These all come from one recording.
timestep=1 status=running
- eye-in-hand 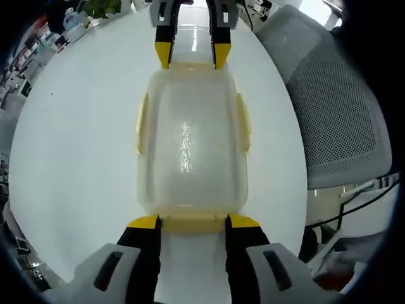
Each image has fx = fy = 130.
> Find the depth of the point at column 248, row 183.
15.0 cm
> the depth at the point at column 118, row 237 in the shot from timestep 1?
12.6 cm
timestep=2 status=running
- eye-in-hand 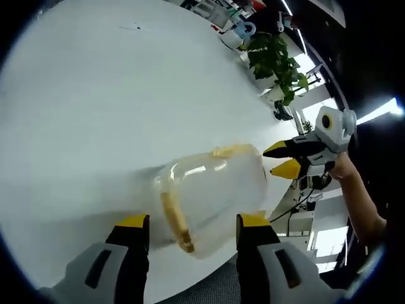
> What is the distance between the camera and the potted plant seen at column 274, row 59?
40.2 cm
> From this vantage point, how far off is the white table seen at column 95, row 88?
14.0 cm
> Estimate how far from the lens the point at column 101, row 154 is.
13.6 cm
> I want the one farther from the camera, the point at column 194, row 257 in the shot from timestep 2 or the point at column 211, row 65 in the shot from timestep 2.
the point at column 211, row 65 in the shot from timestep 2
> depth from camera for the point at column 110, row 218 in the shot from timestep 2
12.3 cm
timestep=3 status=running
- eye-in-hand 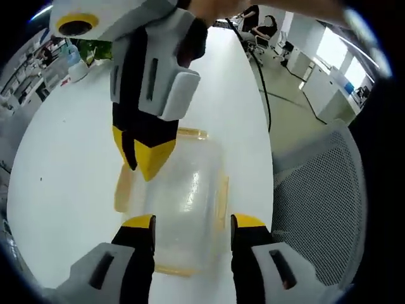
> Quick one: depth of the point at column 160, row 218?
19.0 cm
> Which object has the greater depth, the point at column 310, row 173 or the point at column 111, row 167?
the point at column 111, row 167
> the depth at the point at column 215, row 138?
26.4 cm
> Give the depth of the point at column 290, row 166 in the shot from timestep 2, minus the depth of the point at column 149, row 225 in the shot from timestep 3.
9.0 cm
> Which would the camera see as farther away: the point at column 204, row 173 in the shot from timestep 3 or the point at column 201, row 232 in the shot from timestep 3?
the point at column 204, row 173 in the shot from timestep 3
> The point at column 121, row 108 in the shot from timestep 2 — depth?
16.5 cm
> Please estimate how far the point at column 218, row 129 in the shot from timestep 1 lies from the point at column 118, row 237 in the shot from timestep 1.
18.6 cm
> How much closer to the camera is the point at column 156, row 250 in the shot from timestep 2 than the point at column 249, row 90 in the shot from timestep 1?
4.0 cm
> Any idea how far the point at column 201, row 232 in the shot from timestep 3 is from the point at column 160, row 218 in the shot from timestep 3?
6.9 cm
